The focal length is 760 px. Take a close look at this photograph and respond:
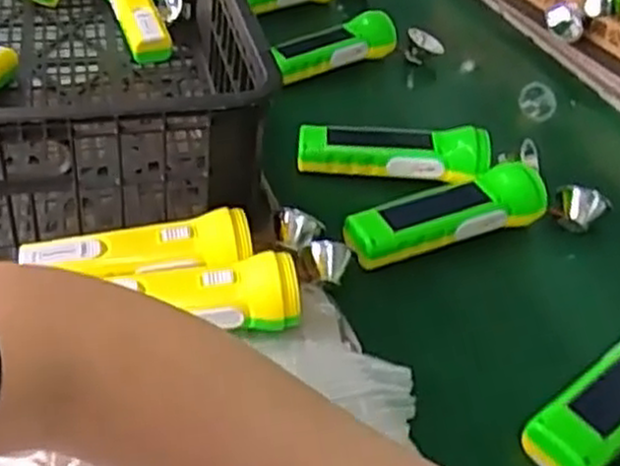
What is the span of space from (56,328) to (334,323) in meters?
0.256

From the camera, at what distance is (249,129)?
507mm

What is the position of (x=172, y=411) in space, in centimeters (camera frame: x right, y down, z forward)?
(-5.7, 7.2, 32.0)

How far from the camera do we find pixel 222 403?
324mm

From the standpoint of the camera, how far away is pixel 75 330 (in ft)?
1.038

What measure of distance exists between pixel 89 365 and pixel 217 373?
0.177 ft

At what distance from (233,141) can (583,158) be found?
448 millimetres

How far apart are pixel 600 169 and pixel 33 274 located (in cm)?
64.6

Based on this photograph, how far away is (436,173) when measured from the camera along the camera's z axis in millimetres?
645

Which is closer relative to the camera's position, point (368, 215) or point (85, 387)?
point (85, 387)

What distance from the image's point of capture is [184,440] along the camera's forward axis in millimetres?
316

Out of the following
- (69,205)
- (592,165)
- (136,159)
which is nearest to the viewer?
(69,205)

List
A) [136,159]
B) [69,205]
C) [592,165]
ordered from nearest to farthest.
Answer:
[69,205] → [136,159] → [592,165]

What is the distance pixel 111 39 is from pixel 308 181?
0.270 m

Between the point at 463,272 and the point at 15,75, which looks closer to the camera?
the point at 463,272

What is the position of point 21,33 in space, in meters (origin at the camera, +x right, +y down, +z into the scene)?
(-0.294, -0.202, 0.729)

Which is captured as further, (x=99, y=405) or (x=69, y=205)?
(x=69, y=205)

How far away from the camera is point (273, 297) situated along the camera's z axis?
49.6 centimetres

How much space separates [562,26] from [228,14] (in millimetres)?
359

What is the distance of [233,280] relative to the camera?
504 mm

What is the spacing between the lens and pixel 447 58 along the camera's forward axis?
38.52 inches

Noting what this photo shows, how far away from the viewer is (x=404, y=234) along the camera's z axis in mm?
582

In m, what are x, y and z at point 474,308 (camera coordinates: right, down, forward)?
(0.117, 0.052, 0.584)
